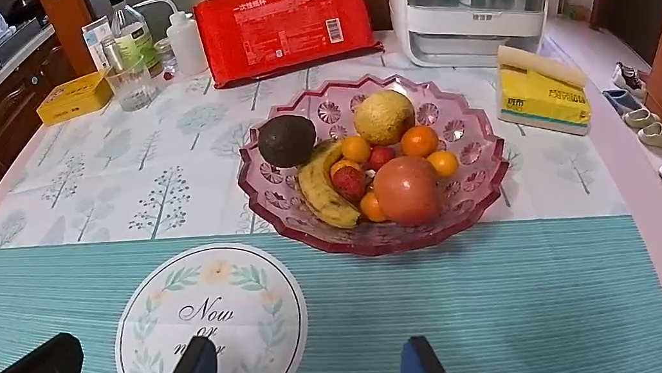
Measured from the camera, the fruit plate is 368 mm away.
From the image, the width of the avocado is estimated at 61 mm.
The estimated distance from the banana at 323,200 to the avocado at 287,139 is 73 mm.
